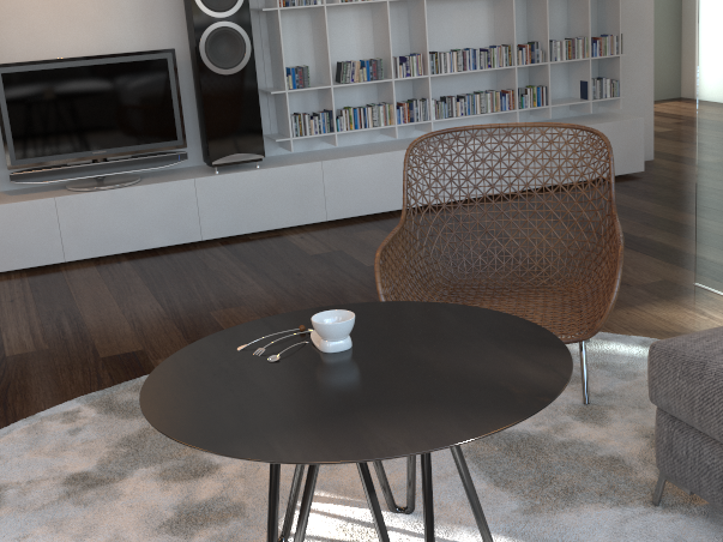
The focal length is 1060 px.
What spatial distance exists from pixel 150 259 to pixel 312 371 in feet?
9.96

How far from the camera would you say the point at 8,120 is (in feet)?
16.1

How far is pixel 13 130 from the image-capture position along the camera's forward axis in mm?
4928

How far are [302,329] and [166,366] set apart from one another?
0.31 meters

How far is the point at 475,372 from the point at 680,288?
2166 mm

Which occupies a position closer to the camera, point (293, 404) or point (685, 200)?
point (293, 404)

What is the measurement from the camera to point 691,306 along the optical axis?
3.74 meters

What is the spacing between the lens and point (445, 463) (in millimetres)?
2677

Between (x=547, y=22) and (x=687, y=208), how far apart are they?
1.32 meters

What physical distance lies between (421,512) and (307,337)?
1.68 feet

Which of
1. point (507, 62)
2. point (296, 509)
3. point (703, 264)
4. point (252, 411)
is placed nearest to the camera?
point (252, 411)

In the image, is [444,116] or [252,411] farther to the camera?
[444,116]

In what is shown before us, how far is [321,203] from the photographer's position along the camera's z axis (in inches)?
211

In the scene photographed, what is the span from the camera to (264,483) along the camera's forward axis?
266 centimetres

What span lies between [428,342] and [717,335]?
63cm

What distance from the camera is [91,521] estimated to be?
8.37ft

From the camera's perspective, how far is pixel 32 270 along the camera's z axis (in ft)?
16.3

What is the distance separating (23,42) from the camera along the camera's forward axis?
16.5ft

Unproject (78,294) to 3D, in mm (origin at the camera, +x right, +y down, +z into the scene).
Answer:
(-1186, 99, 4518)

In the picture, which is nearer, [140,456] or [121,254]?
[140,456]

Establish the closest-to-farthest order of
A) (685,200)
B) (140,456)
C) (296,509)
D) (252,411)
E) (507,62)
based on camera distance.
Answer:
(252,411)
(296,509)
(140,456)
(685,200)
(507,62)

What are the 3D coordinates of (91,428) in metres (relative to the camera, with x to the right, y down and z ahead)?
(-0.78, 0.46, 3.09)

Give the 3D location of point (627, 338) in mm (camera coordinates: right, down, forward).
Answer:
(876, 223, 3446)
